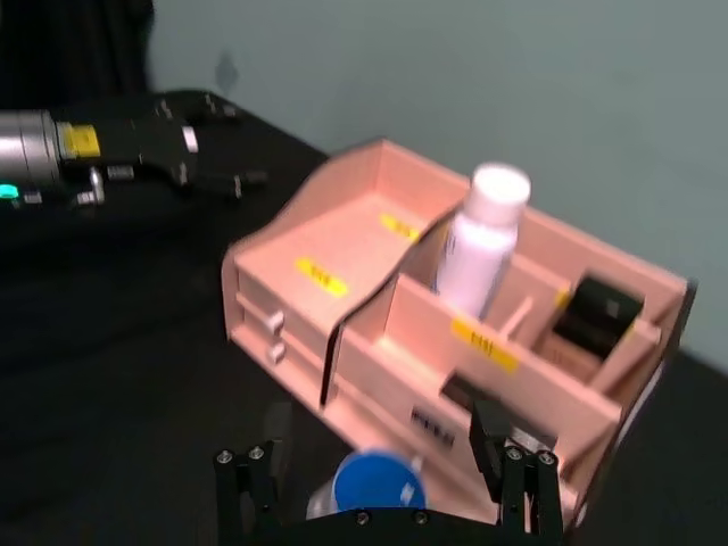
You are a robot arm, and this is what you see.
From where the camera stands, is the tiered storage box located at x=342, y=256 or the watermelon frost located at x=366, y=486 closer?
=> watermelon frost
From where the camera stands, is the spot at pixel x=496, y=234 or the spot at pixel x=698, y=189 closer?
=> spot at pixel x=496, y=234
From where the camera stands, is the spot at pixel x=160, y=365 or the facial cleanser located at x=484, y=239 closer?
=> facial cleanser located at x=484, y=239
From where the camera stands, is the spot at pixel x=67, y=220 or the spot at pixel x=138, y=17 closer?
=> spot at pixel x=67, y=220
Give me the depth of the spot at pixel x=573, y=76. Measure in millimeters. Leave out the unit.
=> 435
